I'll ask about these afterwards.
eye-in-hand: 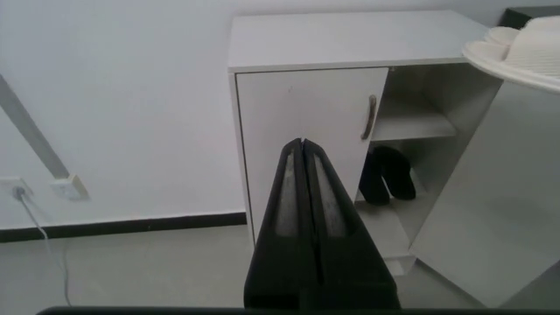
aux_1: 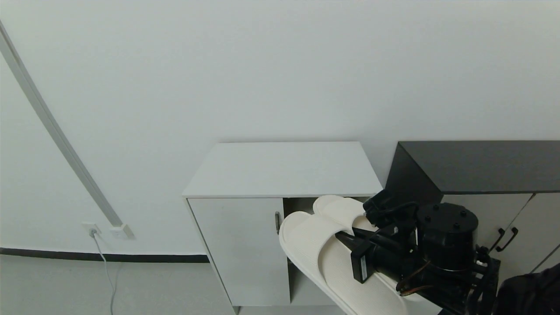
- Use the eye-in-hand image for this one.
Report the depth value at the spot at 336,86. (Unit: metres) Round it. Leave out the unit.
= 0.50
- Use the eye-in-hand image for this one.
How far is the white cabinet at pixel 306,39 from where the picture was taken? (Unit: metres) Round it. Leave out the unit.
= 0.53
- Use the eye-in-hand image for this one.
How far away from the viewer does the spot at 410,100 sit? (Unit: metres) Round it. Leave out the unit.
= 0.84
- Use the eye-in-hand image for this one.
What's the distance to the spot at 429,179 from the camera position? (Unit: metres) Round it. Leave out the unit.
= 0.85
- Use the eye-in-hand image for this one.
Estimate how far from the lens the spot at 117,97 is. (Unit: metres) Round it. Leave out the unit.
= 0.80
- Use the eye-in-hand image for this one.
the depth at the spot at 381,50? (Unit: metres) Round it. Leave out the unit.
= 0.50
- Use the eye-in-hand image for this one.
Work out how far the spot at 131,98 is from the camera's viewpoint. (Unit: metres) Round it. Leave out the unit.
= 0.81
